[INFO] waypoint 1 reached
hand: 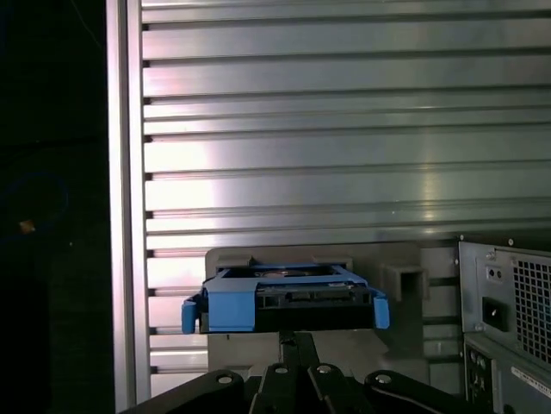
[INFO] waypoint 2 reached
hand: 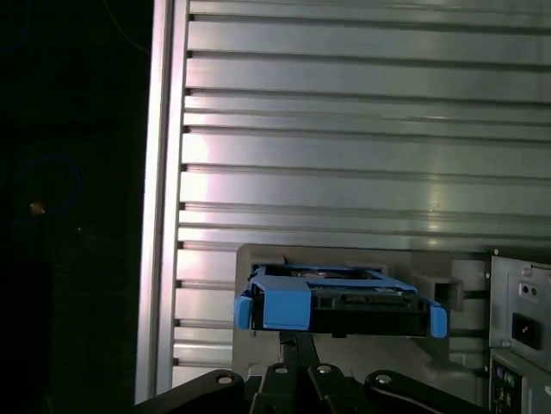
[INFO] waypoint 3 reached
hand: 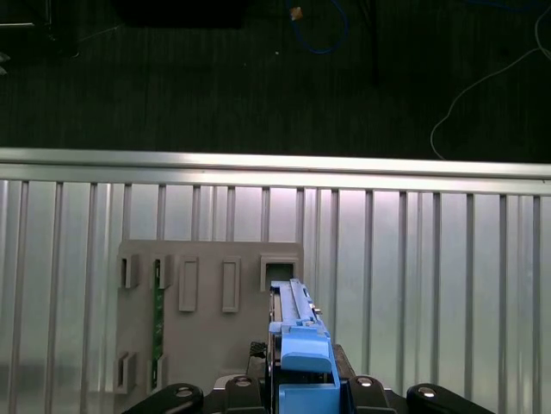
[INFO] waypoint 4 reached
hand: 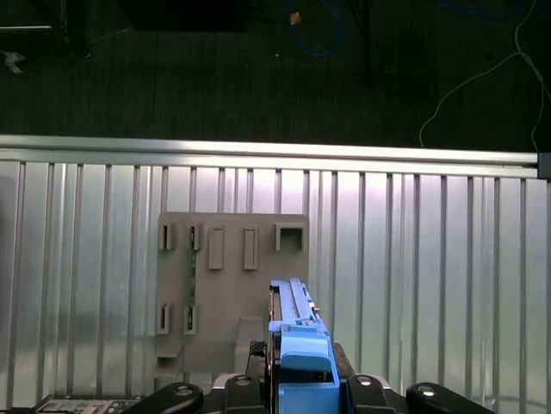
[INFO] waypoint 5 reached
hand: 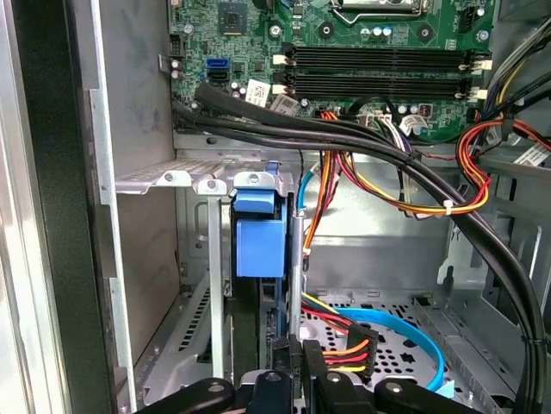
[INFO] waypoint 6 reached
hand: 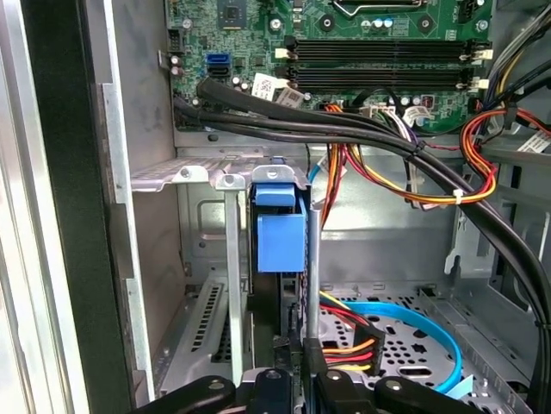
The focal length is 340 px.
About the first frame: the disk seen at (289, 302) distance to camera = 19.5 centimetres.
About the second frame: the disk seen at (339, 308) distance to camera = 19.3 centimetres.
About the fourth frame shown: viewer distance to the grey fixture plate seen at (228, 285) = 46.2 centimetres.
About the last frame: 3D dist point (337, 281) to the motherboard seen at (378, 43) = 20.9 centimetres.
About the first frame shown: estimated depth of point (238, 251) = 34.4 centimetres.
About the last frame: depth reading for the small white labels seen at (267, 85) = 20.0 centimetres.
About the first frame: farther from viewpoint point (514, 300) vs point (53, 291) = Point (53, 291).
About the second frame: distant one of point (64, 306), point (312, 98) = Point (64, 306).
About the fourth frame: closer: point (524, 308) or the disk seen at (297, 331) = The disk seen at (297, 331).
